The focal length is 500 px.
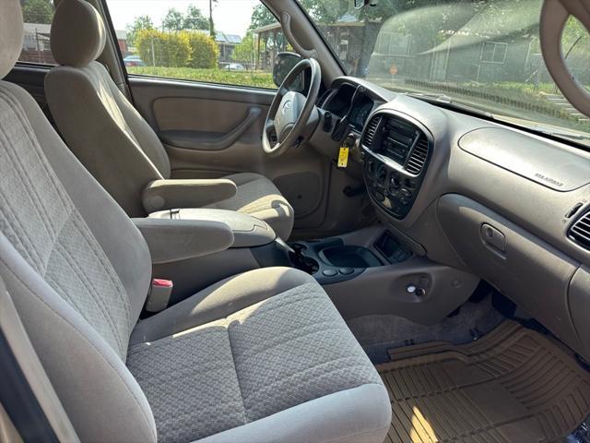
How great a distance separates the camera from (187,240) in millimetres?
1418

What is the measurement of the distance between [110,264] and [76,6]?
1045 millimetres

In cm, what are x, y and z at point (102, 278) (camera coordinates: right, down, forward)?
(-41, 12, 107)

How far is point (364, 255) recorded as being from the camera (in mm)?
2121

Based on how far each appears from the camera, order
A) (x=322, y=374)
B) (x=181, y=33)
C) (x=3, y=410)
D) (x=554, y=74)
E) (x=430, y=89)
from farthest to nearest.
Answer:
1. (x=181, y=33)
2. (x=430, y=89)
3. (x=322, y=374)
4. (x=554, y=74)
5. (x=3, y=410)

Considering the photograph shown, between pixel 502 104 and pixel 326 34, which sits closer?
pixel 502 104

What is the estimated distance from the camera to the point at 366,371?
104cm

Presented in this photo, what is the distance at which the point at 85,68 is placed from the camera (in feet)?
5.99

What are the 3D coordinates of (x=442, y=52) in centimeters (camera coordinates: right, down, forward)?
(58, -66, 195)

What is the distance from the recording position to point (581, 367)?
158 cm

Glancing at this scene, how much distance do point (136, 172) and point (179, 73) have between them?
1077mm

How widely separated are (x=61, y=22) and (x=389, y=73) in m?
1.37

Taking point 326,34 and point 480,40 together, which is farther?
point 326,34

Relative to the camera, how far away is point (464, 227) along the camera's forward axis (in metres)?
1.54

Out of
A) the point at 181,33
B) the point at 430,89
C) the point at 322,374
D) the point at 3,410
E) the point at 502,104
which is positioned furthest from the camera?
the point at 181,33

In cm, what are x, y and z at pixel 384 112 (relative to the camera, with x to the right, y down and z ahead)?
(34, -42, 191)

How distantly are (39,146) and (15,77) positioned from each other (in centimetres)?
175

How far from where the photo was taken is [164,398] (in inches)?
39.9

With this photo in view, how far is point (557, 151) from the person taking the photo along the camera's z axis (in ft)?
4.34

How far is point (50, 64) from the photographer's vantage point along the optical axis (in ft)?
7.67

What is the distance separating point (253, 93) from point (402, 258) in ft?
4.22

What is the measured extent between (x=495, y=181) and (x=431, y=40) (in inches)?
34.3
